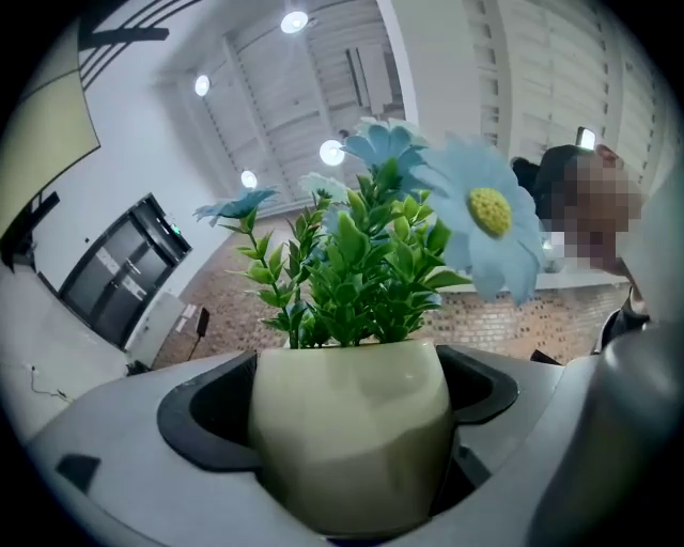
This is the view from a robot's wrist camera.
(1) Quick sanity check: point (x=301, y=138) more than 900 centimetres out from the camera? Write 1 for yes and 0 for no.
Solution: 0
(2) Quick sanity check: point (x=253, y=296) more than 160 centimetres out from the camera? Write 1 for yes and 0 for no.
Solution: 1
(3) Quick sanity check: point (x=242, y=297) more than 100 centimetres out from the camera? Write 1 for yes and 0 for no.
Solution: 1
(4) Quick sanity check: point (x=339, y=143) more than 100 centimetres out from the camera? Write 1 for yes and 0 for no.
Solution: 1
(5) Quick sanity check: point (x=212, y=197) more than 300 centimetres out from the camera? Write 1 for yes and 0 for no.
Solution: 1
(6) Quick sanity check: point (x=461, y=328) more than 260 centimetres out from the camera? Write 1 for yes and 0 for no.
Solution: 0
